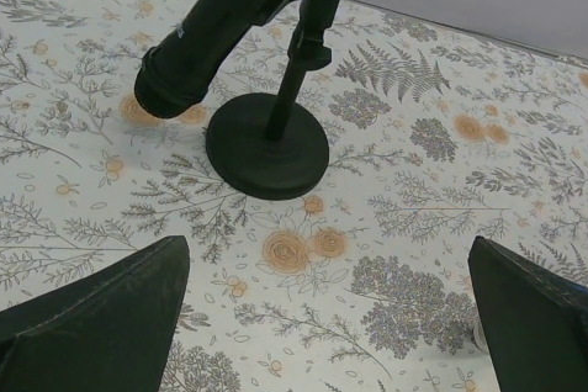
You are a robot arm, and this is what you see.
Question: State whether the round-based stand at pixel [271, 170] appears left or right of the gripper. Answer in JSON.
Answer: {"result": "left"}

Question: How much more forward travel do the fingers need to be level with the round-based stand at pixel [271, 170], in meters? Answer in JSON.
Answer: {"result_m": 0.202}

